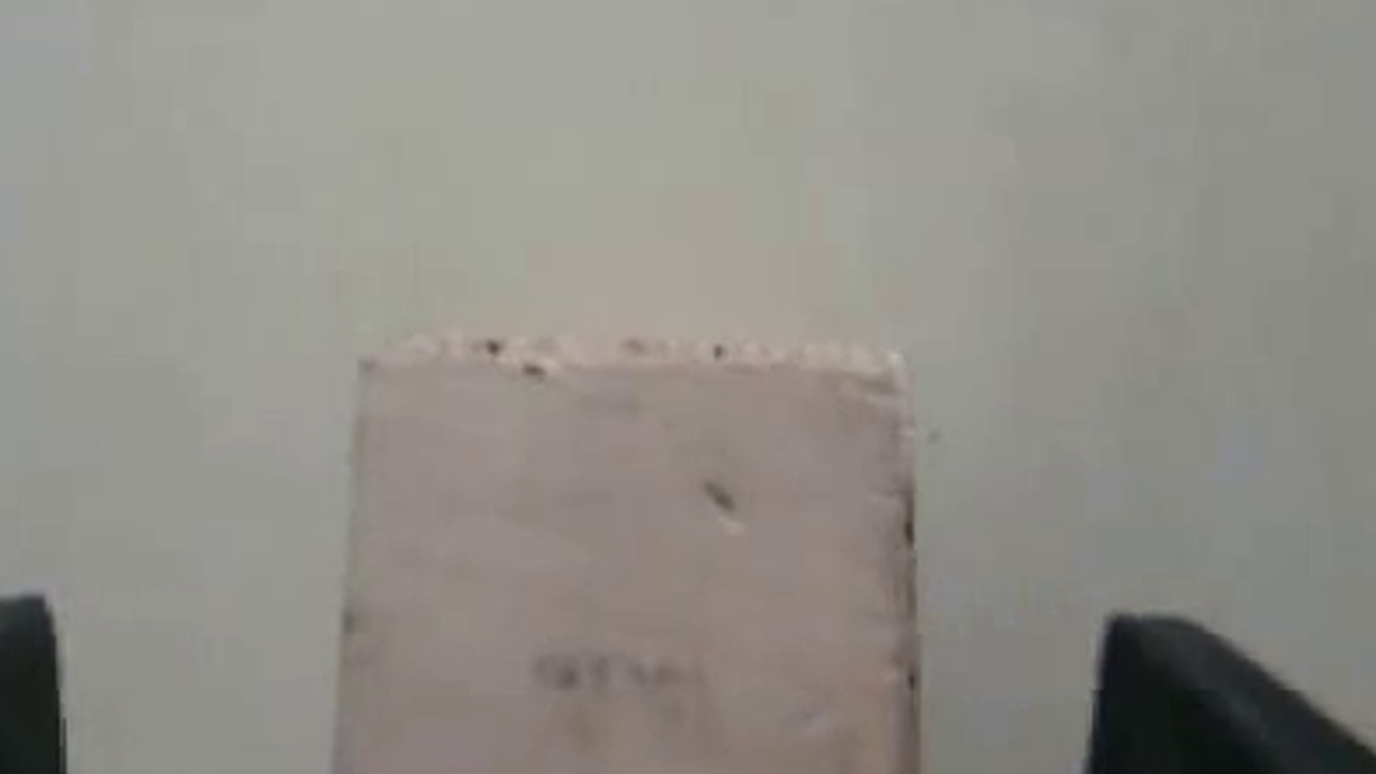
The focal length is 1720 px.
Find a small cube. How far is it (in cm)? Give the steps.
Location: (628, 635)
Opposite edges: (339, 630), (920, 650)
Size in the image = √((920 - 339)² + (650 - 630)²) = 581 px
Physical size ≈ 4.1 cm
Distance from the camera = focal length × physical size / size in the image = 1720 × 4.1 / 581 = 12.1 cm
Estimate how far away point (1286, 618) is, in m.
0.34
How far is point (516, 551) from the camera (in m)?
0.12
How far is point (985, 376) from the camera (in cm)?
35.0
